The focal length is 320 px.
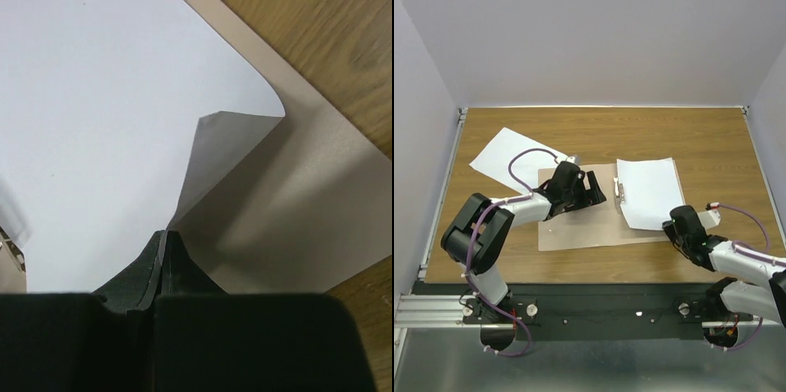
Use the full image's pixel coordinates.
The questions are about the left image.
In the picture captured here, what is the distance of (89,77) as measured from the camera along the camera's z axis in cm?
16.7

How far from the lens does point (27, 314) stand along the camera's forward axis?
0.104 feet

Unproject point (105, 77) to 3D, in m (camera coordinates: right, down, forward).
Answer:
(-0.046, -0.060, 0.161)

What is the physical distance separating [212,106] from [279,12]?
0.040m

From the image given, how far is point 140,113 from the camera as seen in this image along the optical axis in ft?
0.500

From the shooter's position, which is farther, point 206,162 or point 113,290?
point 206,162

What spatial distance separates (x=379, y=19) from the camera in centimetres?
9.5

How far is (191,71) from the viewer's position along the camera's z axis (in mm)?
133

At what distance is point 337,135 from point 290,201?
0.028 meters

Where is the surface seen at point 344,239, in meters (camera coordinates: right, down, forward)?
(0.051, 0.015, 0.113)

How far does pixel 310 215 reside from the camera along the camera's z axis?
11.8cm

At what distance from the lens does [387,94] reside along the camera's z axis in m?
0.098

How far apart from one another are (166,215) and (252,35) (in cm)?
8.6

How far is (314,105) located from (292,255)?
56 millimetres

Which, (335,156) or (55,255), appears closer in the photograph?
(335,156)

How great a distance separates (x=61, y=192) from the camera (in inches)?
7.98

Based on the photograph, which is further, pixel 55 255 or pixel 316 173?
pixel 55 255
